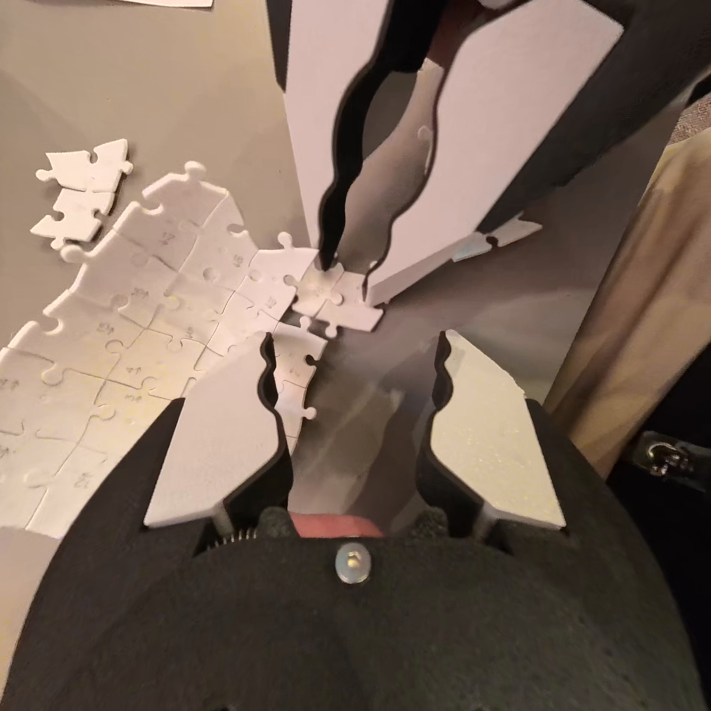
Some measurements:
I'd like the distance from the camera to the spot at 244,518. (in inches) ~2.6 inches
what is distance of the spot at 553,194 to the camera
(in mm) ~139 millimetres
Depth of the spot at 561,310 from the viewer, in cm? ~14.0 centimetres
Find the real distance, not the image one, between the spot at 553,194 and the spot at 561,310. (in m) ~0.054 metres
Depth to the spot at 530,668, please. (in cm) ~3.9 centimetres
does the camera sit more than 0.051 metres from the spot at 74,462 yes
